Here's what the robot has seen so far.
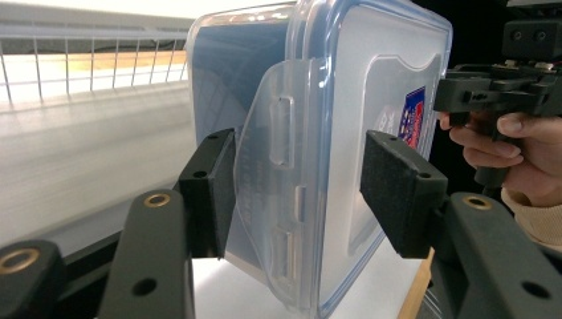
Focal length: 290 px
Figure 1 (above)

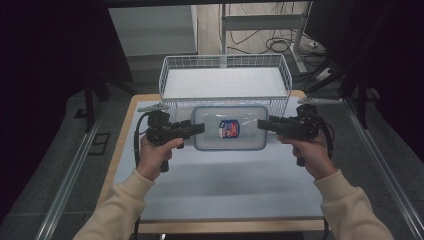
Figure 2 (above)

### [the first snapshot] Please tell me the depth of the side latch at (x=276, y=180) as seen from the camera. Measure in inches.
4.3

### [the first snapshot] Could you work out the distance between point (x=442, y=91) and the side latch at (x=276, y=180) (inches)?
6.5

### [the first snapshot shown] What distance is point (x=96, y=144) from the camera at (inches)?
12.1

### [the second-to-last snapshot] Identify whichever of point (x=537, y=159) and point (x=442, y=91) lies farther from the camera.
point (x=537, y=159)

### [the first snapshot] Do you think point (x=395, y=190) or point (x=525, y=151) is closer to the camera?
point (x=395, y=190)

